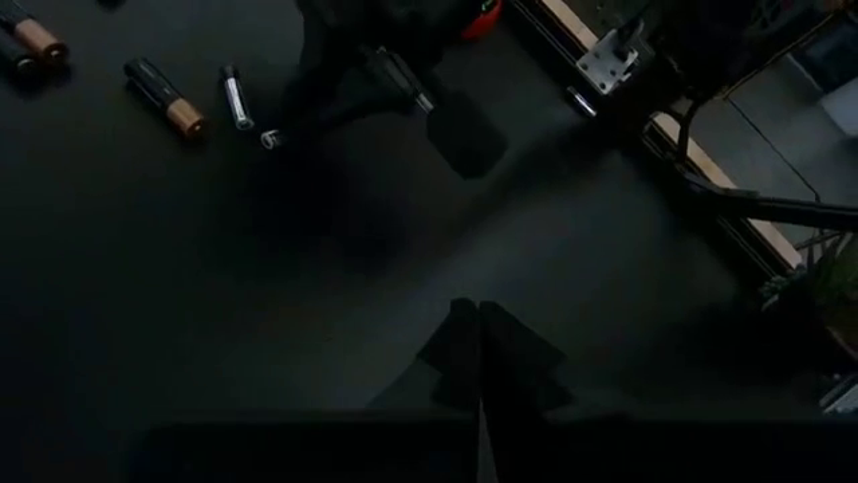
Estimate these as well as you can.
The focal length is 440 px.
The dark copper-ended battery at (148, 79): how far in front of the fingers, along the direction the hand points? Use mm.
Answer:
Around 149 millimetres.
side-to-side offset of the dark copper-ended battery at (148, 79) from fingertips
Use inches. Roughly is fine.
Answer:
6 inches to the left.
